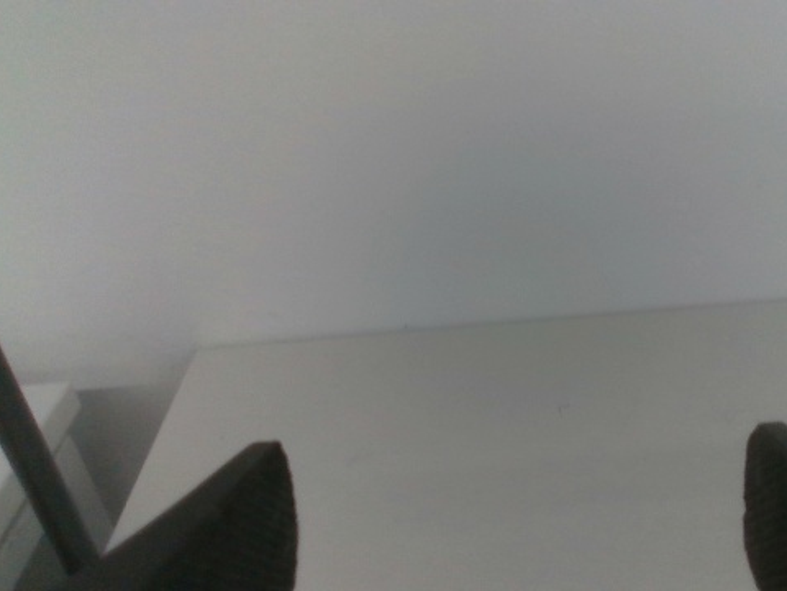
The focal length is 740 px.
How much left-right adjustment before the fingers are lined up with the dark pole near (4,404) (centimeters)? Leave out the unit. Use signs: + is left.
+25.5
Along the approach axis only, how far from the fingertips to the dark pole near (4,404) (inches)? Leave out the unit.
9.1
